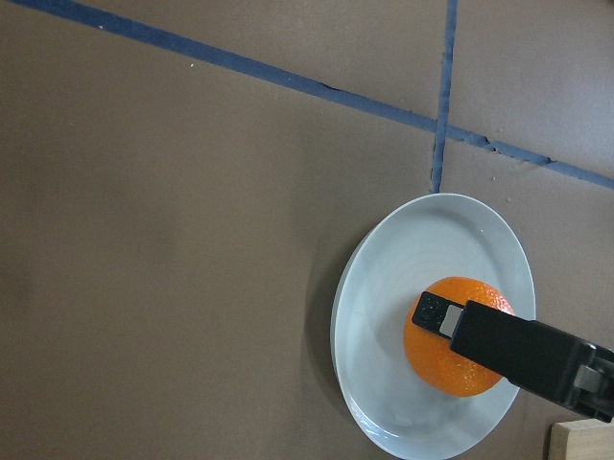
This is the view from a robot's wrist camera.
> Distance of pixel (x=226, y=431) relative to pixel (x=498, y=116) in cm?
31.4 cm
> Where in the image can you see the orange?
(x=451, y=369)
